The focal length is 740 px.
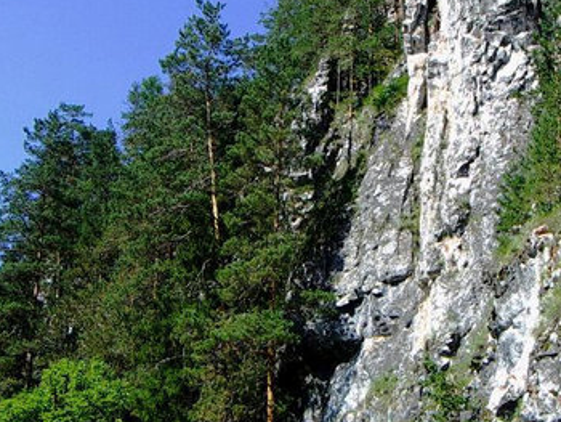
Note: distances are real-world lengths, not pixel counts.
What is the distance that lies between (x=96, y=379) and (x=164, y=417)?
8.75 feet

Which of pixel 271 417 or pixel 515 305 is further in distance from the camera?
pixel 271 417

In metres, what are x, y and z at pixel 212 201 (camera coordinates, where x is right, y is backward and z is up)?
(-2.53, -27.91, 0.35)

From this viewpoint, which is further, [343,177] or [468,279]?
[343,177]

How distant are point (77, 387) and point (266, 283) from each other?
22.5 feet

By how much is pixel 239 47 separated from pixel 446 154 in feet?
32.8

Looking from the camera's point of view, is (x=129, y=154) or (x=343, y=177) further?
(x=129, y=154)

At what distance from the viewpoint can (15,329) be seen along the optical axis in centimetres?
3018

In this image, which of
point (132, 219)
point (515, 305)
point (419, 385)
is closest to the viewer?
point (515, 305)

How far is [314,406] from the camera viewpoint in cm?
2503

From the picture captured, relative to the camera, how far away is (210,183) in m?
28.2

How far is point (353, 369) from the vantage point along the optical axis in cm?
2452

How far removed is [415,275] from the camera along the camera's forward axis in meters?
24.3

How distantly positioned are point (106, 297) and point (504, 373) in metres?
14.4

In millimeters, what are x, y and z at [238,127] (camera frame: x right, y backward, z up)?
(-1677, -29861, 3315)

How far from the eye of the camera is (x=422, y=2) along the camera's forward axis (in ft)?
94.1

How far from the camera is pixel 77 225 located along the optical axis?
108ft

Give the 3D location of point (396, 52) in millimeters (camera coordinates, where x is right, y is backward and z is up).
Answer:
(5080, -32400, 6909)

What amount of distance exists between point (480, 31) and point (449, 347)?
10.5 meters

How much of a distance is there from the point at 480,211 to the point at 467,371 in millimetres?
4982

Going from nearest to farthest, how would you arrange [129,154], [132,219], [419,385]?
[419,385] → [132,219] → [129,154]

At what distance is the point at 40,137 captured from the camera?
33966mm

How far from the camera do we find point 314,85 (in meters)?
32.1
